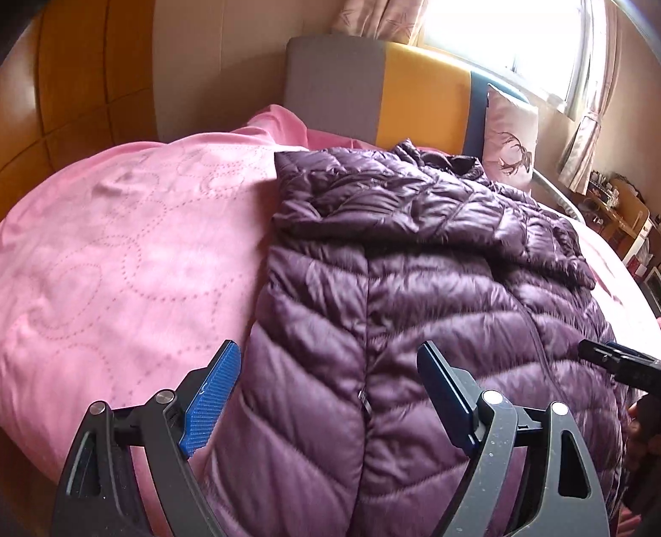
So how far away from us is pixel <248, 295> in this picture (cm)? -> approximately 19.9 centimeters
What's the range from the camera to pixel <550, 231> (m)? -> approximately 0.264 meters
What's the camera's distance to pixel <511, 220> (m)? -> approximately 0.256 meters
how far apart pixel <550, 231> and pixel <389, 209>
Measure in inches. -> approximately 9.9 inches
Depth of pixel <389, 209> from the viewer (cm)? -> approximately 23.1 centimeters
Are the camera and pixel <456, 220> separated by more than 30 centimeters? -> no
